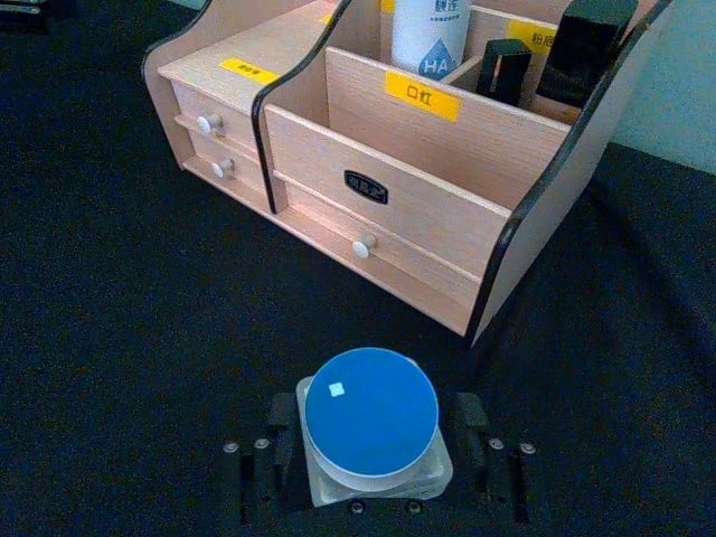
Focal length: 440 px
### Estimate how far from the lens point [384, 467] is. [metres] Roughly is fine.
0.14

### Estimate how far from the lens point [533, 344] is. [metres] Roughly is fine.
0.25

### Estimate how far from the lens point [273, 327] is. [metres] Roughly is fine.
0.27

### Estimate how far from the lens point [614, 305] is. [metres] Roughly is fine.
0.27

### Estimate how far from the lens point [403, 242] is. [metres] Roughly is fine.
0.25

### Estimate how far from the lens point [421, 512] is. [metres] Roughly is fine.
0.10

